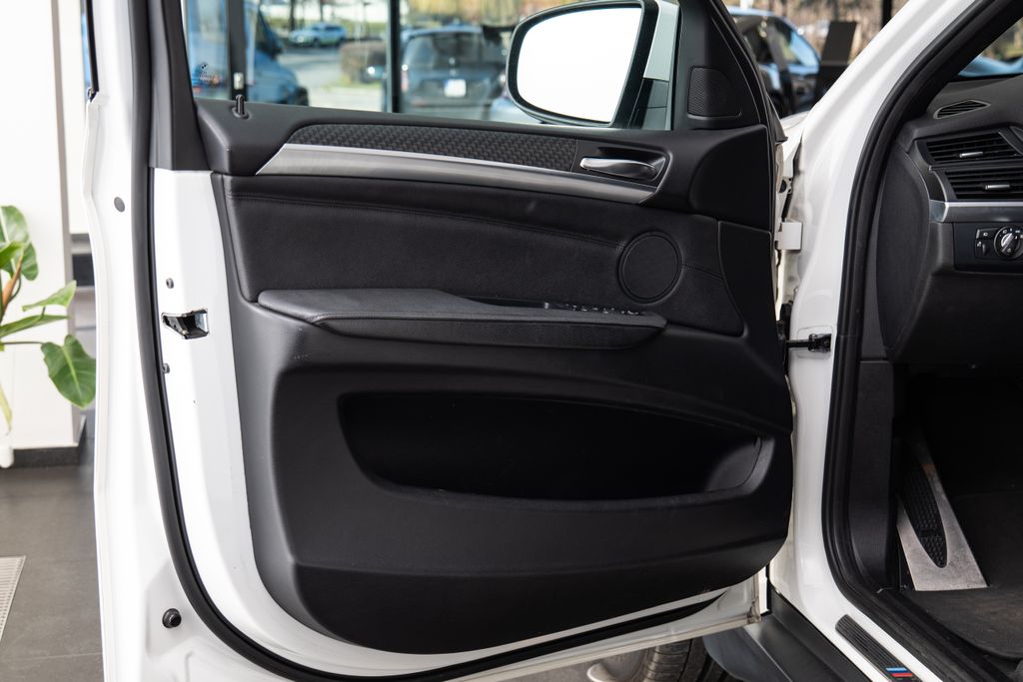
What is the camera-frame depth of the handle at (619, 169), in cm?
209.7
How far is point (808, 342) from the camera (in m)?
2.255
